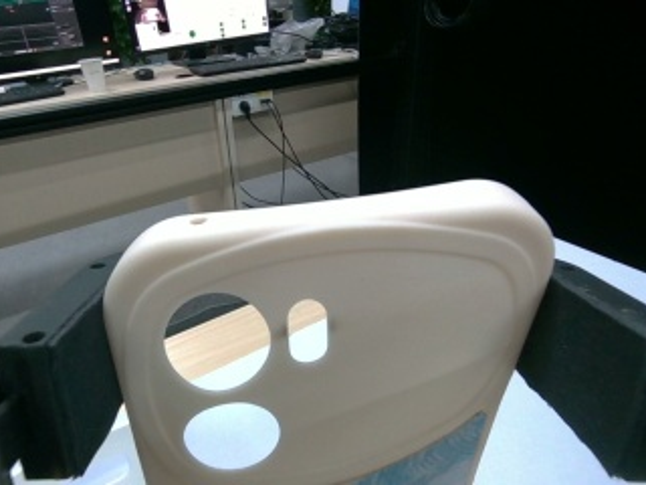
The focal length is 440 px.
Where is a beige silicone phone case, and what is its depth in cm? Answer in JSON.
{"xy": [420, 261], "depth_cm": 7.6}
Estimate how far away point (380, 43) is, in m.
1.29
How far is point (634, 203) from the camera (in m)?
0.95
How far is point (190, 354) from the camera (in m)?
0.47
